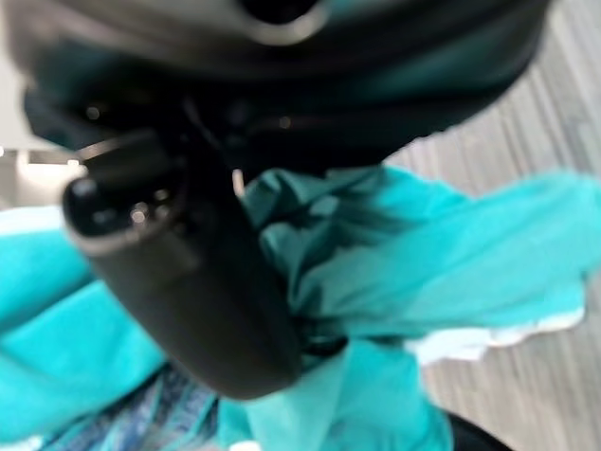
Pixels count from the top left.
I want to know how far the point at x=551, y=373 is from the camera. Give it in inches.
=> 27in
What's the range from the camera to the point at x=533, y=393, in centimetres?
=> 73cm
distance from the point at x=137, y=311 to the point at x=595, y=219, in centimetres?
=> 16cm
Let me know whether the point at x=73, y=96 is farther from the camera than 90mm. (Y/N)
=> N
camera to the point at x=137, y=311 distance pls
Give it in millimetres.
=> 67mm
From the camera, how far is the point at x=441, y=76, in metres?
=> 0.07m
